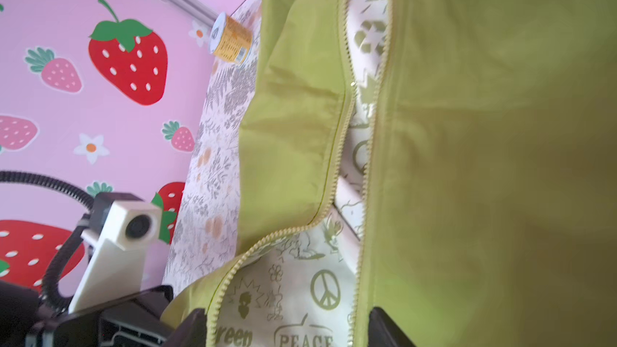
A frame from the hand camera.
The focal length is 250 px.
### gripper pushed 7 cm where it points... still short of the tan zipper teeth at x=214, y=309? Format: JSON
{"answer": false}

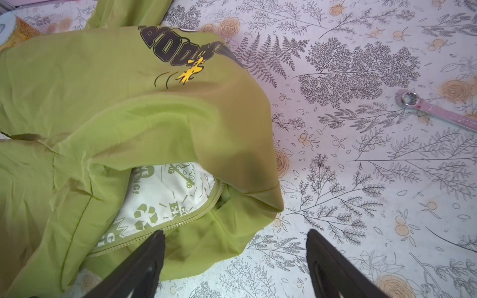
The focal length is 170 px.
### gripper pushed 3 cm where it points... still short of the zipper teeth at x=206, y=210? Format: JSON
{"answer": true}

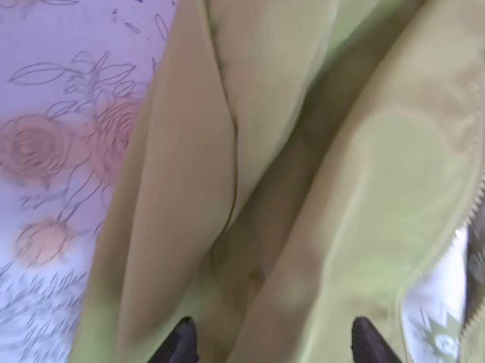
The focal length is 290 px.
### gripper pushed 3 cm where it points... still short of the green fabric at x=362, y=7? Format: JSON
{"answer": true}

